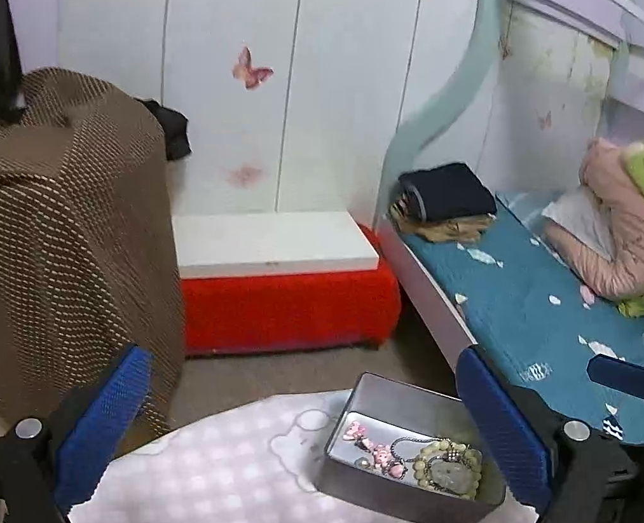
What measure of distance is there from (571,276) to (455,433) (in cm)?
111.1

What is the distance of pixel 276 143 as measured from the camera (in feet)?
4.056

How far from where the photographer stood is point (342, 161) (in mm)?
1328

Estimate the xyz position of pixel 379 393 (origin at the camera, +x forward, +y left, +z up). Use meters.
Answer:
(0.334, -0.052, -0.118)

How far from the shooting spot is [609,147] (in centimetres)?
107.1

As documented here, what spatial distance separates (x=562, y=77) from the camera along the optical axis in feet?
4.285

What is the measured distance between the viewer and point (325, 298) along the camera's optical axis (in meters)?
1.186

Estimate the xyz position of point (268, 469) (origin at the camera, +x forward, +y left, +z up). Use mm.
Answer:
(304, 44, -182)

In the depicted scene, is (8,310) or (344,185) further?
(344,185)

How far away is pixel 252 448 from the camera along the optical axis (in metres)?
0.319

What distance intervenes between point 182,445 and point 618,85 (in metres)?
2.099

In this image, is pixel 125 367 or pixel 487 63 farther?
pixel 487 63

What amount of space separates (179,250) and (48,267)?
25.84 inches

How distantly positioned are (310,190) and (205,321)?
58.1cm

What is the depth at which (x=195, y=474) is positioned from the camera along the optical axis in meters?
0.287

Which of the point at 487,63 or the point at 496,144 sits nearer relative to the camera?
the point at 487,63

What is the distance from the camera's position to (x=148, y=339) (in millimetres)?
709
